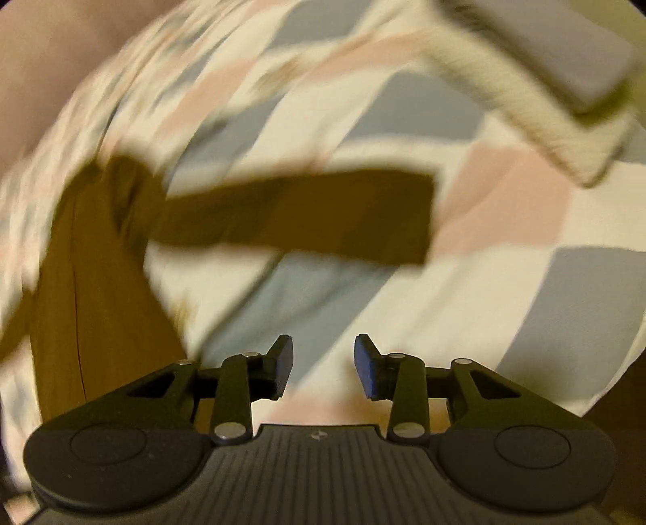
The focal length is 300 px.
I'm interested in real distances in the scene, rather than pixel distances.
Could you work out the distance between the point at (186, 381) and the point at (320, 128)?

29.8 cm

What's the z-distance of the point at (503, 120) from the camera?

22.0 cm

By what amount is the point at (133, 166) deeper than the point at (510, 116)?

20.6 cm

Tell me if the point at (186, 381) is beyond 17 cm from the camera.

No

